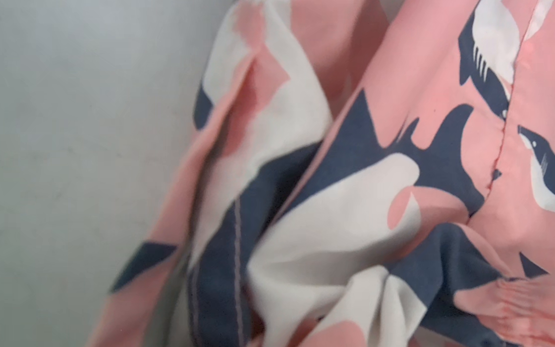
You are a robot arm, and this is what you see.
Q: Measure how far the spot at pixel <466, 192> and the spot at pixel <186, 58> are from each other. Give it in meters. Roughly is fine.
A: 0.10
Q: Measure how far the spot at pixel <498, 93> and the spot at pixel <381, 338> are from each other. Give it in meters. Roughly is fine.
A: 0.10
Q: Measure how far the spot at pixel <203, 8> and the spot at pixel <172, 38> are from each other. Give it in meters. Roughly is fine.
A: 0.01
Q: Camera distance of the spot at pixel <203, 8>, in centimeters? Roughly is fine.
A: 9
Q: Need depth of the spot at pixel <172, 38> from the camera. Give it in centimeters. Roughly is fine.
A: 9
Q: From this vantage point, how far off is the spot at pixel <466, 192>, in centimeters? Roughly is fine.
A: 11
